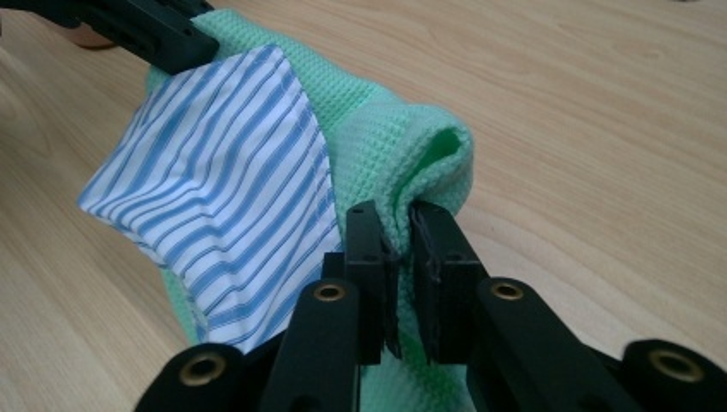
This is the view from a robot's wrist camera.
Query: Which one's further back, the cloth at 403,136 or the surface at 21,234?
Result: surface at 21,234
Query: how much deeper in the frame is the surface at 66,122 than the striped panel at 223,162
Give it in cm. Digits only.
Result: 9.3
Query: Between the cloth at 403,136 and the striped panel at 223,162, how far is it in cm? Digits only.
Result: 7.3
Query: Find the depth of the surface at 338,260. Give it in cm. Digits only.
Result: 8.4
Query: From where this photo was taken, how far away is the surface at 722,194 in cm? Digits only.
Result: 18.8
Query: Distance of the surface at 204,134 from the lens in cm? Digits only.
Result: 13.7
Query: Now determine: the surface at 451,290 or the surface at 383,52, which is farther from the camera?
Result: surface at 383,52
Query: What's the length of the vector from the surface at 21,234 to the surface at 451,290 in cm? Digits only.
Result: 22.4
